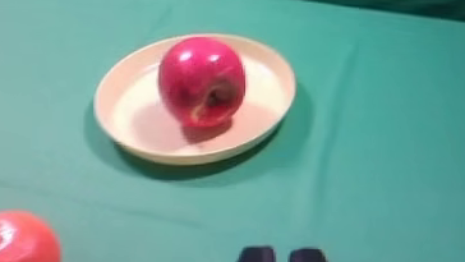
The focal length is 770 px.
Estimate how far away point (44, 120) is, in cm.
62.8
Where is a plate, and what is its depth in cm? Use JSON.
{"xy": [267, 105], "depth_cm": 65.9}
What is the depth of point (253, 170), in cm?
58.8
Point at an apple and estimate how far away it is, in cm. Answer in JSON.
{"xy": [202, 79], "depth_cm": 56.5}
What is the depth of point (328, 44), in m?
0.737
